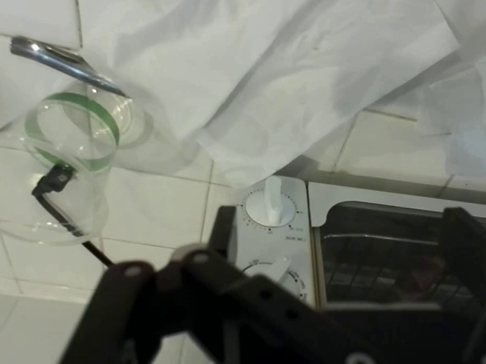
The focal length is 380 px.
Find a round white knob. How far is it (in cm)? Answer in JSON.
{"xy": [270, 208], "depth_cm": 28.7}
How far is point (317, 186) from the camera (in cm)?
33.4
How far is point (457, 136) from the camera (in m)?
0.302
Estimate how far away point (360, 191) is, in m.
0.339
